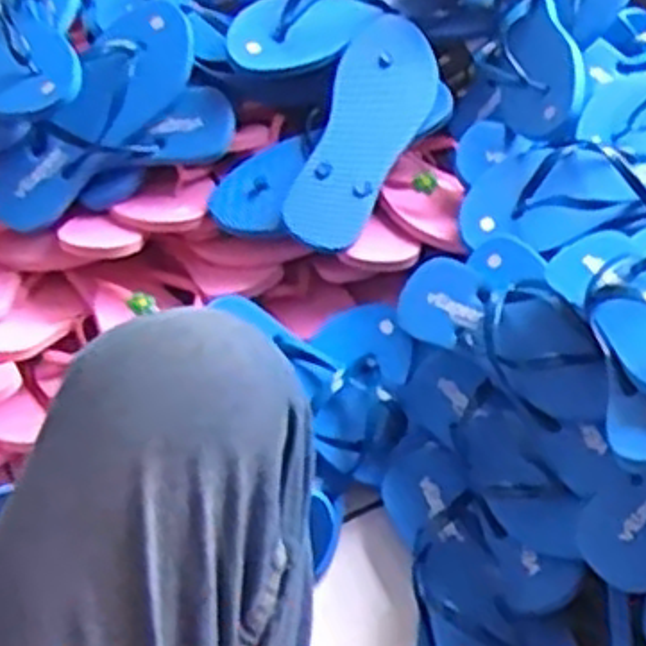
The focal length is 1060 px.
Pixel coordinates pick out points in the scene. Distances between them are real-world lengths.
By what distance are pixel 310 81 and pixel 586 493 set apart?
0.428 meters

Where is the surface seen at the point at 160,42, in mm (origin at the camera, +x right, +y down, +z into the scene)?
(-142, -246, 926)

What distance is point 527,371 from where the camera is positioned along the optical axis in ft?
2.517

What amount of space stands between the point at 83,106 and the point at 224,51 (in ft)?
0.432

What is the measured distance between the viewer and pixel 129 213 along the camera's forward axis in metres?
0.947

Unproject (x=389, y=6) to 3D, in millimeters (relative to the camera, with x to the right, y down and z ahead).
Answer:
(61, -294, 960)

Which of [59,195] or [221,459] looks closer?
[221,459]

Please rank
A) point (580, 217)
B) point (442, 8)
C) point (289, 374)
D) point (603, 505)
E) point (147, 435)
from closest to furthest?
point (147, 435)
point (289, 374)
point (603, 505)
point (580, 217)
point (442, 8)

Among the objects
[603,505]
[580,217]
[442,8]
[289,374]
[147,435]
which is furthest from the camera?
[442,8]

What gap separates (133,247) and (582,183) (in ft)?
1.275

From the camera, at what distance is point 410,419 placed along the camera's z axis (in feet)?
2.929

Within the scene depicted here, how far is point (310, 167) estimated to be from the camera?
886mm

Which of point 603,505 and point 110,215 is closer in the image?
point 603,505

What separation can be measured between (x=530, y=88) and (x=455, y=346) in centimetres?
23.8

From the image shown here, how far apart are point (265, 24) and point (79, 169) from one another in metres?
0.206

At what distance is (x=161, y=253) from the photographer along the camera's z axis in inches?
36.12

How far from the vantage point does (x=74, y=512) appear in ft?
1.453

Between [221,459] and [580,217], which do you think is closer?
[221,459]

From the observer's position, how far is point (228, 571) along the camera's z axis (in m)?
0.440

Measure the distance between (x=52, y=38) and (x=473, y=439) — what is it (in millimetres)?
503

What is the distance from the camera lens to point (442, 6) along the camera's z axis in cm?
99.4

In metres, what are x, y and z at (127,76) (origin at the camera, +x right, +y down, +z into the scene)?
(-0.163, -0.207, 0.892)

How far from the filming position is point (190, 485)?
1.420ft
